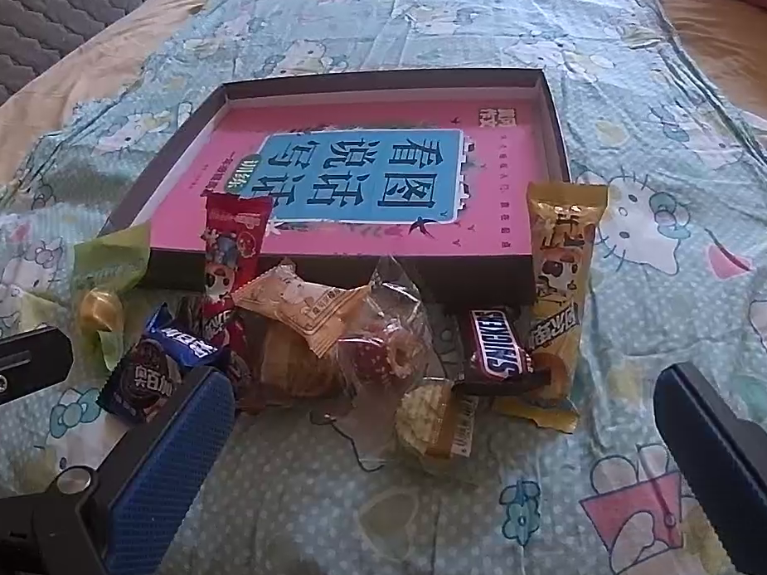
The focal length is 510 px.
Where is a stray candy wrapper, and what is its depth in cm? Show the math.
Position in the image: (565, 212)
Opposite edges: (534, 421), (568, 183)
Apparent size = √((568 - 534)² + (421 - 183)²) = 240 px
True size ≈ 11.7 cm
Depth = focal length · true size / apparent size = 510 · 11.7 / 240 = 24.9 cm
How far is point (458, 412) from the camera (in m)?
0.21
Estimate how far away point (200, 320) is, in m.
0.25
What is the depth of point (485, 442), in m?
0.22
